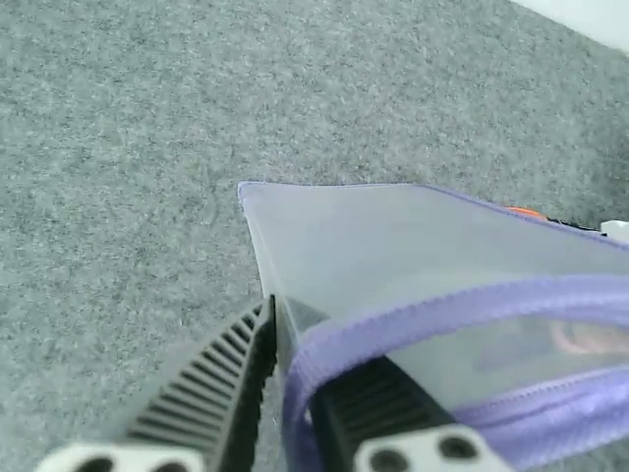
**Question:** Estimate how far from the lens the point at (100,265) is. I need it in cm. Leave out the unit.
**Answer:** 25.9

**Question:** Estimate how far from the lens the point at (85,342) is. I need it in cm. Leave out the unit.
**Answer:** 24.5

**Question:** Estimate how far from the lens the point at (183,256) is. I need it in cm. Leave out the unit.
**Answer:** 27.1

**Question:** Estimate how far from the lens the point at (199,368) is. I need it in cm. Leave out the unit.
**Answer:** 9.9

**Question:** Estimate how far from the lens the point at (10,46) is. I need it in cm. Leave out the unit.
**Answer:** 28.7

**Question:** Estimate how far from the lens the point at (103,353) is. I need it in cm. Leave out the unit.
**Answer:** 24.5

